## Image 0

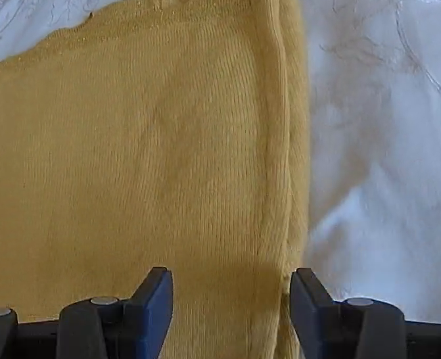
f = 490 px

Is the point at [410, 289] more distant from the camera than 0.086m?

Yes.

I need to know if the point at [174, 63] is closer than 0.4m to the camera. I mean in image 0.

Yes.

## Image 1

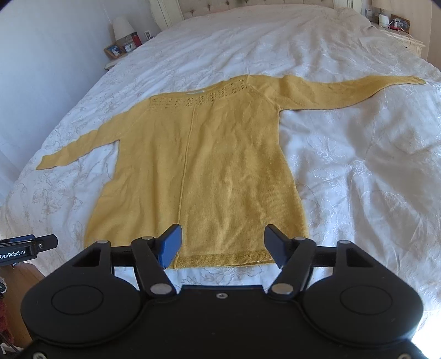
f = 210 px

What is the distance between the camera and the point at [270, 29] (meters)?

0.843m.

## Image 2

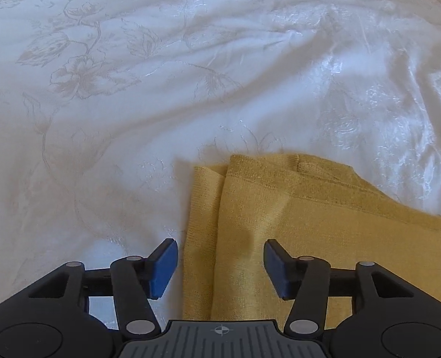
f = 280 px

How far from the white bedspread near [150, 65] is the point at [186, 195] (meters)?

0.143m.

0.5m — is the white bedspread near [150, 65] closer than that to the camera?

Yes.

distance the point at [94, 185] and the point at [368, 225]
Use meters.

0.212m.

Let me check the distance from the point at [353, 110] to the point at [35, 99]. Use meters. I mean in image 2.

0.320m.

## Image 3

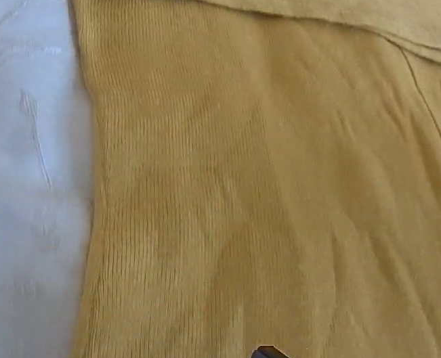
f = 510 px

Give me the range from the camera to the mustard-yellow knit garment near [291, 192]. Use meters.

0.228m.

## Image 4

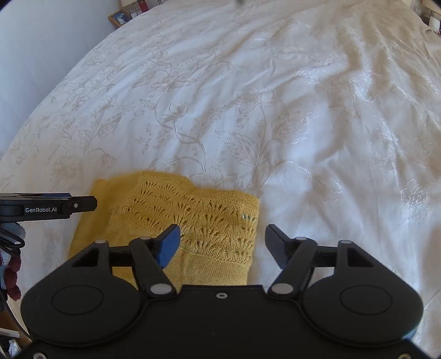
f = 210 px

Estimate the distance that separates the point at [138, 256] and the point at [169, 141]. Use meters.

0.225m.

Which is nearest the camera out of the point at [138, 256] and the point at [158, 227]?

The point at [138, 256].

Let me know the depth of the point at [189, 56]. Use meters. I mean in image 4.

0.406m.

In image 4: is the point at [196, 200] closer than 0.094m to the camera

No.

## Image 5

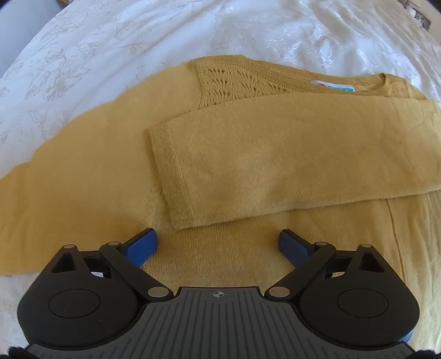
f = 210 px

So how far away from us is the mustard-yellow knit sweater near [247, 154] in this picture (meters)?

0.153m.

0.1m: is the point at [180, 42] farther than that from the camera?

Yes.

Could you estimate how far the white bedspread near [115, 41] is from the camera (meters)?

0.227m.

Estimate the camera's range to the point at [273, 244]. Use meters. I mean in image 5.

0.134m.

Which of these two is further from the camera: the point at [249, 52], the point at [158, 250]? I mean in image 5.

The point at [249, 52].

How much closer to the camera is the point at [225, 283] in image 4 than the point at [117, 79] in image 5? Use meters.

0.031m.

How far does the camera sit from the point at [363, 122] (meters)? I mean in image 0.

0.211m.

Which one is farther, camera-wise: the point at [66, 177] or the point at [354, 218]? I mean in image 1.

The point at [66, 177].

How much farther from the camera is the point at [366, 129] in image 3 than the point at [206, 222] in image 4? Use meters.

0.080m.

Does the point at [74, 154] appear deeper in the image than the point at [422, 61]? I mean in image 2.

No.

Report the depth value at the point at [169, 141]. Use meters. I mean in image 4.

0.280m.

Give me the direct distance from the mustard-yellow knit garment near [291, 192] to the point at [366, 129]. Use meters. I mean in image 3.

0.070m.

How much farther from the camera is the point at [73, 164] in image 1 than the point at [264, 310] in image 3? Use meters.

0.329m.

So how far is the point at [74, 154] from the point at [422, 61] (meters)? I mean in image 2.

0.636m.

